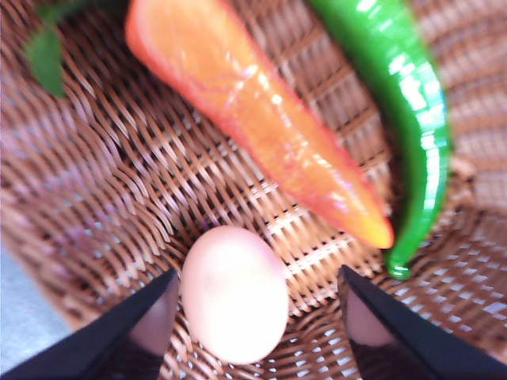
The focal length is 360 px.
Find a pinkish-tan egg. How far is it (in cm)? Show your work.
Pixel: (235, 294)
Endpoints: (234, 227), (234, 363)
Size in pixels = 363 - 227 = 136 px
Real size ≈ 5.4 cm
Depth = focal length * real size / size in pixels = 360 * 5.4 / 136 = 14.3 cm
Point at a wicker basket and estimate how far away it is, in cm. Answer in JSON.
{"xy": [120, 182], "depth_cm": 16.0}
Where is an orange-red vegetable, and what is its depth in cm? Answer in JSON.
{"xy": [261, 127], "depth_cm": 13.8}
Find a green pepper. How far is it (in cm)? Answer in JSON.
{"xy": [404, 119], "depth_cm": 14.5}
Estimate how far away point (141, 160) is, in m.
0.167
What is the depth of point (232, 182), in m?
0.171
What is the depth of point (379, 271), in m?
0.181
